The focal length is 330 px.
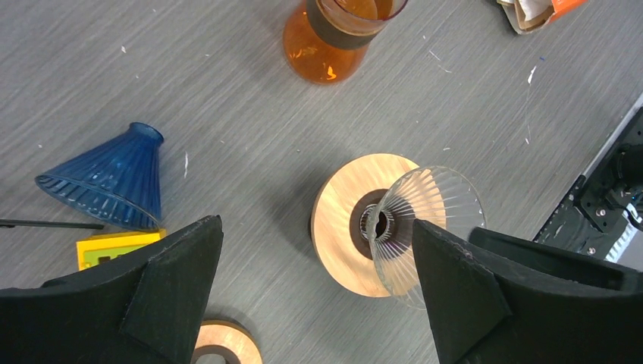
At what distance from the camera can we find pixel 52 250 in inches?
11.55

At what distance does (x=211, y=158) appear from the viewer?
33.0 cm

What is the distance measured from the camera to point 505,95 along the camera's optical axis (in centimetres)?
42.2

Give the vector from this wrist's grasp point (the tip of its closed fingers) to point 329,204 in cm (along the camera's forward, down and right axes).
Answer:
(11.3, -0.2, 0.9)

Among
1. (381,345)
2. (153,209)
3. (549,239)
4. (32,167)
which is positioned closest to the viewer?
(153,209)

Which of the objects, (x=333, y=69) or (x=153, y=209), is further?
(x=333, y=69)

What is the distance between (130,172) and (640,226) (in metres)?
0.660

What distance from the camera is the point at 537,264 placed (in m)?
0.180

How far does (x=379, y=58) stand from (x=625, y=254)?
0.458 m

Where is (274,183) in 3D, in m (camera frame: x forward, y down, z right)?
(0.346, -0.001, -0.049)

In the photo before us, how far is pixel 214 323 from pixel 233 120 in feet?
0.652

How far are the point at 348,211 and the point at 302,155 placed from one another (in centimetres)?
11.0

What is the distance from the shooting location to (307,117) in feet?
1.165

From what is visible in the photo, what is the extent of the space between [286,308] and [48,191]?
240 mm

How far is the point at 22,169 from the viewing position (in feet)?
0.946

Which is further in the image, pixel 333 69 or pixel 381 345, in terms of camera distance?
pixel 381 345

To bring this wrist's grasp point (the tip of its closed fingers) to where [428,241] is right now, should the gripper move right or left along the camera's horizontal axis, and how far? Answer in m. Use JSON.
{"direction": "right", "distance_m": 0.044}

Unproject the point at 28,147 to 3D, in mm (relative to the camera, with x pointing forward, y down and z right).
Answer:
(289, -33, -262)

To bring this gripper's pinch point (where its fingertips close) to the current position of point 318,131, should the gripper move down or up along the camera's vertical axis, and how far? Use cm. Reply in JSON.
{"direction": "up", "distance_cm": 7.5}

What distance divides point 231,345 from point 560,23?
57.7cm

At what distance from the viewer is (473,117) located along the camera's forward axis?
16.11 inches

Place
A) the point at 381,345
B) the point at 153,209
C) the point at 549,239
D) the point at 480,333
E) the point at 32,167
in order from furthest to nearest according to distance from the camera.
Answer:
the point at 549,239 → the point at 381,345 → the point at 32,167 → the point at 153,209 → the point at 480,333

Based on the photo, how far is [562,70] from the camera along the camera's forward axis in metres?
0.447

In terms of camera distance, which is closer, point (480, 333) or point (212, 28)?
point (480, 333)

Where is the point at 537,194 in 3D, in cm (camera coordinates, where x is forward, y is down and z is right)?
(43.4, 1.4, 28.8)

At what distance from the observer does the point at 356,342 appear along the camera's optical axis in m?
0.367

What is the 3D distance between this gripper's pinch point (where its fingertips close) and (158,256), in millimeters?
71
